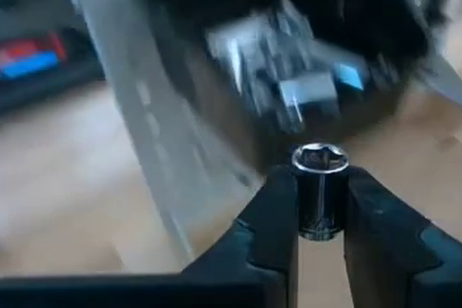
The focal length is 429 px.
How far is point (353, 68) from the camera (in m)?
0.196
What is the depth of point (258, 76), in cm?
19.2
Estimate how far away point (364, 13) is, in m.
0.213
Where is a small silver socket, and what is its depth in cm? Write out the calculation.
Pixel: (320, 193)
Edge pixels: (320, 143), (320, 241)
Apparent size = 241 - 143 = 98 px
Real size ≈ 2.3 cm
Distance from the camera = focal length · real size / apparent size = 429 · 2.3 / 98 = 10.1 cm
